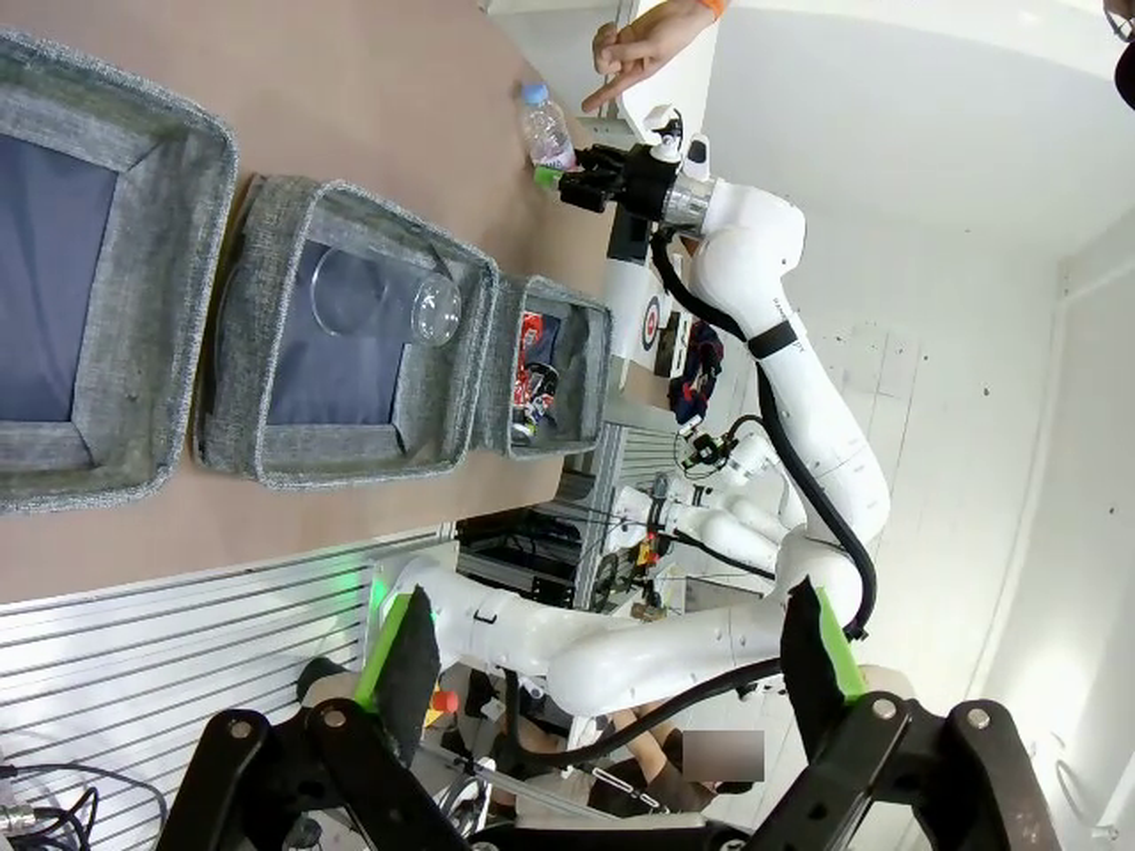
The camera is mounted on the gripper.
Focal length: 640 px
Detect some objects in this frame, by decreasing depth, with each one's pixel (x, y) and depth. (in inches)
1. gray fabric basket: [584, 348]; 37.8 in
2. clear plastic bottle: [545, 130]; 29.2 in
3. gray fabric basket: [430, 433]; 26.0 in
4. clear glass cup: [383, 296]; 23.1 in
5. gray fabric basket: [174, 163]; 12.6 in

